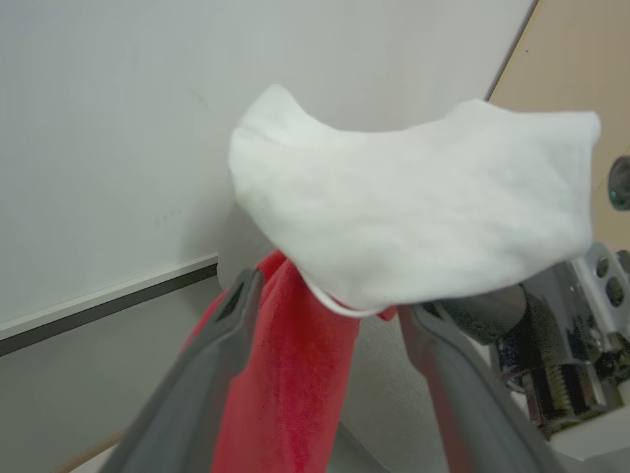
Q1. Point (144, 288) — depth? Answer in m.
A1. 0.688 m

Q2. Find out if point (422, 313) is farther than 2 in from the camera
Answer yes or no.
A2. yes

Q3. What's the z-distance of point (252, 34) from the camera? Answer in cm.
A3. 56.9 cm

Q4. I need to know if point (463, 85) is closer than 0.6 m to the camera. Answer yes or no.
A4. no

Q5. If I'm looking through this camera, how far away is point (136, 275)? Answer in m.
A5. 0.668 m

